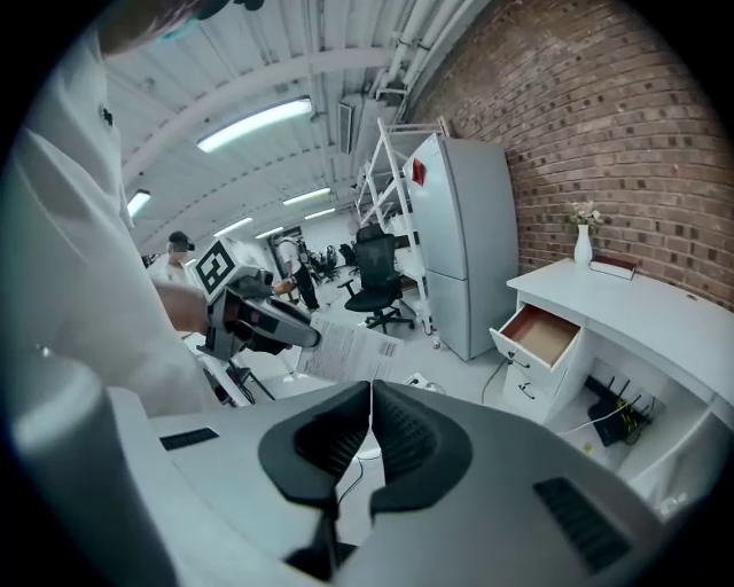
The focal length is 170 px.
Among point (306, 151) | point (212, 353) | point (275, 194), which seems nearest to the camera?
point (212, 353)

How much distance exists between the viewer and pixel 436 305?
1.518 m

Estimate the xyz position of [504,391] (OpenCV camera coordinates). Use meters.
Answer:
(0.907, 0.660, 0.897)

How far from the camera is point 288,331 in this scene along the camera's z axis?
0.183m

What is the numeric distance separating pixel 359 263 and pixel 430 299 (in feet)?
3.170

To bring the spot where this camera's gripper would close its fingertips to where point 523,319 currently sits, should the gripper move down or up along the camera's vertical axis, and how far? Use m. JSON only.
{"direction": "down", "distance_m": 0.078}

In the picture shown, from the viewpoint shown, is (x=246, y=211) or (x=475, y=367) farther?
(x=246, y=211)

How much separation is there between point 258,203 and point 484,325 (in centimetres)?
531.8

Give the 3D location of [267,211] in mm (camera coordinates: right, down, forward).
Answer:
(-2828, -2296, 4183)

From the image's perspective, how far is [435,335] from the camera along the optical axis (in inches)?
64.15

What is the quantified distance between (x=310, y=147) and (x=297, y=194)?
6.276 feet

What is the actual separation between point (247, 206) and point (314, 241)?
2072mm

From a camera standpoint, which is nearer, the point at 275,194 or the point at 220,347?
the point at 220,347

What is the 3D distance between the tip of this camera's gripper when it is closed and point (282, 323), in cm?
11.9

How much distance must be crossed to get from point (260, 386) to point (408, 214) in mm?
1984

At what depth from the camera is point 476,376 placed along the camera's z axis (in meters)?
1.134

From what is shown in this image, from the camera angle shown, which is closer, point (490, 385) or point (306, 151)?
point (490, 385)

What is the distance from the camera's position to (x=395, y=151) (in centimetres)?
123.0

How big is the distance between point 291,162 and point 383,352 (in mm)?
3876

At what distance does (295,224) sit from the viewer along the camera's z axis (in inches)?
174.07

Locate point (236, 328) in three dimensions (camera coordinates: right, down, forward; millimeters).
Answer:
(-173, 46, 193)

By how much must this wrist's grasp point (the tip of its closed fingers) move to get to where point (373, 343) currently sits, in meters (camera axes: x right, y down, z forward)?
(0.012, 0.007, 0.098)

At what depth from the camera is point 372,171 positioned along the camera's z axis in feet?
6.257

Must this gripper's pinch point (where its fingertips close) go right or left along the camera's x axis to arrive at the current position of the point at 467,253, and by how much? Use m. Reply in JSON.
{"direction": "right", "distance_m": 0.631}

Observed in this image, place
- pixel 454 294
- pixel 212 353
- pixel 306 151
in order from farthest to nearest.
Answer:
pixel 306 151
pixel 454 294
pixel 212 353

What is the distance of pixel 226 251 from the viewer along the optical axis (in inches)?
6.55

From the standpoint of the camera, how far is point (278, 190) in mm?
3591
